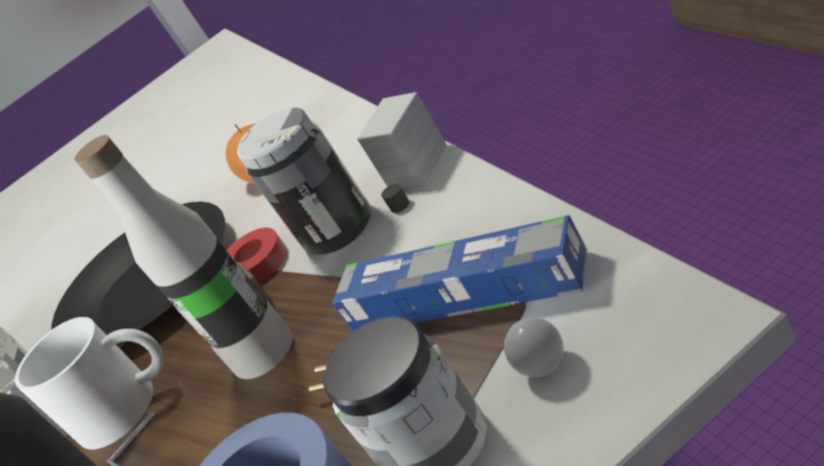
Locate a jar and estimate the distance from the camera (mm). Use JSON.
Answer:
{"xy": [304, 181], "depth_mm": 827}

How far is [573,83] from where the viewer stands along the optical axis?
2382 mm

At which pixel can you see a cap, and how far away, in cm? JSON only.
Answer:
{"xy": [394, 198], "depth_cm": 86.7}

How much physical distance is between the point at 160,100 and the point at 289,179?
0.681 metres

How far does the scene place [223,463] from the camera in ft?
2.132

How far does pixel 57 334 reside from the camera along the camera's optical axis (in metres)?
0.841

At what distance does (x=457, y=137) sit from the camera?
2457 millimetres

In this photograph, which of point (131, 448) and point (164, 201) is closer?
point (164, 201)

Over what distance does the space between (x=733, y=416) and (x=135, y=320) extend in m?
0.932

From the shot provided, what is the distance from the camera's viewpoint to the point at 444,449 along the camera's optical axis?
0.585 metres

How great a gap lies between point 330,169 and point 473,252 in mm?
192

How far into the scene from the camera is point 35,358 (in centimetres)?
83.3

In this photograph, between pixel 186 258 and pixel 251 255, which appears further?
pixel 251 255

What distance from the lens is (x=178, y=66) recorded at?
4.953ft

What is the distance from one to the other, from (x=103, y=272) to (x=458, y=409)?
59.5 centimetres

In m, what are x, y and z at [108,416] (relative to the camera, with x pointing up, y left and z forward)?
(-0.157, 0.259, 0.806)

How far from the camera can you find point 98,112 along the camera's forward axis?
4.055 meters

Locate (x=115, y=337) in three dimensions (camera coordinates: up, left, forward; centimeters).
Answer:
(-8.9, 25.2, 80.2)

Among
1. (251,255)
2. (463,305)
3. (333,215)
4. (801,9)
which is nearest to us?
(463,305)
